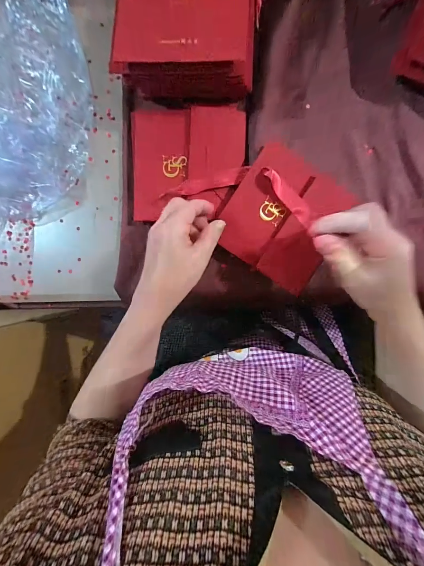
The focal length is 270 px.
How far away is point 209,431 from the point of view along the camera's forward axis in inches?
8.53

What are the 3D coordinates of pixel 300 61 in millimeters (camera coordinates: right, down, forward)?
(112, -280, 339)

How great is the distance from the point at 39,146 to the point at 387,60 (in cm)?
45.2

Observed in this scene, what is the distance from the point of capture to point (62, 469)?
23.2 cm

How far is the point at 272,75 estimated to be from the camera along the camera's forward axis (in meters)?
0.339

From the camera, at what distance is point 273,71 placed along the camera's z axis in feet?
1.112

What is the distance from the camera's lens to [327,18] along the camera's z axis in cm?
33.8

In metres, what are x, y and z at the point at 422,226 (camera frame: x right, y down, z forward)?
(0.261, -0.070, 0.331)

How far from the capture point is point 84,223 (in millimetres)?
369

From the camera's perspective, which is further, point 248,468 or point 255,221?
point 255,221

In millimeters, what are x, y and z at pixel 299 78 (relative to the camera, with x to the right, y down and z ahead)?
(111, -260, 340)

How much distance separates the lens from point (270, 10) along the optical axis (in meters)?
0.338

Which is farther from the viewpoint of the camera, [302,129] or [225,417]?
[302,129]

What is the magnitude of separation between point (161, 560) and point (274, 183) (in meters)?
0.329

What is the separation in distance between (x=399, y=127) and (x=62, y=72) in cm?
44.6

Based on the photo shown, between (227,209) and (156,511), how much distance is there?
0.286 metres

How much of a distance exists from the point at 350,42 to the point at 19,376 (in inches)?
26.04

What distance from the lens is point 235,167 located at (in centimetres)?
33.8

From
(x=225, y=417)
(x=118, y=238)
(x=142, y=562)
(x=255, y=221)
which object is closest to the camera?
(x=142, y=562)

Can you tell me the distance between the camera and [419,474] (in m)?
0.184

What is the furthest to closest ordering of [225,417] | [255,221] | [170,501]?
[255,221], [225,417], [170,501]

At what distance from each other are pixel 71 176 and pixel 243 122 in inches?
9.43

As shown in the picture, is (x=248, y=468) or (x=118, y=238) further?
(x=118, y=238)
